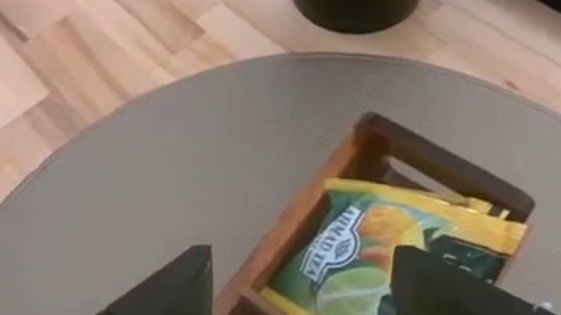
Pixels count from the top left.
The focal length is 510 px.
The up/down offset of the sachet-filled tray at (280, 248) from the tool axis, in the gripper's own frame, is 3.6 cm down.
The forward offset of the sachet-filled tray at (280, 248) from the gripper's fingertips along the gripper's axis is 7.5 cm.
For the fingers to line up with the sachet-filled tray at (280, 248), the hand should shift 0.3 cm to the left.
